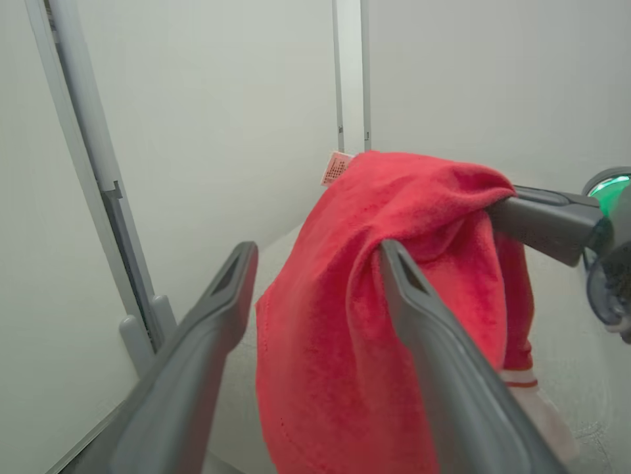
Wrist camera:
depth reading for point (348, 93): 133.3 centimetres.
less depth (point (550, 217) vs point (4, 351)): Point (550, 217).
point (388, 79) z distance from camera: 121.0 centimetres.
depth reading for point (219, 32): 77.0 centimetres.
